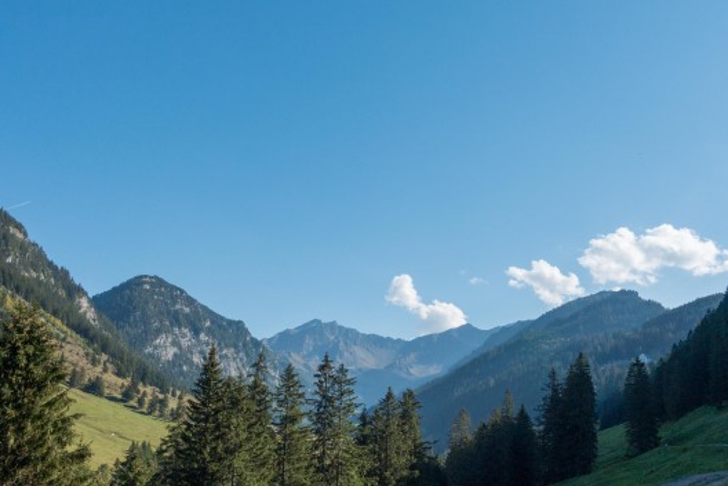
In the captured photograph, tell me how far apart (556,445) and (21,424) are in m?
62.5

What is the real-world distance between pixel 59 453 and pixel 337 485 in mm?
24739

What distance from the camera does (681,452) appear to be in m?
47.2

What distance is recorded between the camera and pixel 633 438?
209ft

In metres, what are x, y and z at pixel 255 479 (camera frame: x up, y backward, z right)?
(-17.14, -36.39, -7.76)

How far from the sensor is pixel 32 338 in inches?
838

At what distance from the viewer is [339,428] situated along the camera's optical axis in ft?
135

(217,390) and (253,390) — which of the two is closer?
(217,390)

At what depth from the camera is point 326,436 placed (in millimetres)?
41241

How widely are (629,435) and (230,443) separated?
176 feet

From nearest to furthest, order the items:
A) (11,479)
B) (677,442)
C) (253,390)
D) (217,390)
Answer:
(11,479) → (217,390) → (253,390) → (677,442)

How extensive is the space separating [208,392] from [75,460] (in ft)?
53.0

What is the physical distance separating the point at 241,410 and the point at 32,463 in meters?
19.9

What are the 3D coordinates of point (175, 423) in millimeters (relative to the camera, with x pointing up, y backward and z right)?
(-14286, -40334, -14728)

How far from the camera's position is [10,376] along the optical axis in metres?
20.5

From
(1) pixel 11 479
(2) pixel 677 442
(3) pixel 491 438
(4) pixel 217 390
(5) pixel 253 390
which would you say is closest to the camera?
(1) pixel 11 479

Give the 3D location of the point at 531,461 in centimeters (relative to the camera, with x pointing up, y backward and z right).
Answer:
(-3175, -7185, 2423)

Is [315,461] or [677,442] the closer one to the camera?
[315,461]

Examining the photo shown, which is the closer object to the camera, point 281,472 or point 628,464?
point 281,472

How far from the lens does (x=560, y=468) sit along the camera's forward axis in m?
64.5

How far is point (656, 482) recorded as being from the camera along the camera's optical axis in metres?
35.4

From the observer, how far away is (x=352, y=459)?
1641 inches

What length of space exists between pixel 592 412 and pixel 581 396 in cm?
286
